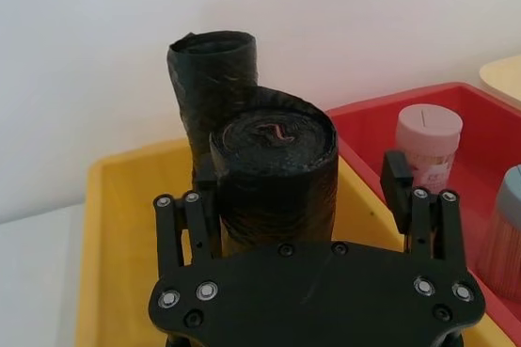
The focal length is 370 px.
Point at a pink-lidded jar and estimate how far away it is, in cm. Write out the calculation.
Pixel: (429, 129)
Opposite edges: (396, 141), (454, 153)
Size in the image = √((454 − 396)² + (153 − 141)²) = 59 px
True size ≈ 4.9 cm
Depth = focal length × true size ÷ size in the image = 370 × 4.9 ÷ 59 = 30.7 cm
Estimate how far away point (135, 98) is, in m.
0.32
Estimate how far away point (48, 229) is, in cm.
32.2
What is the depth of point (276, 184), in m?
0.12
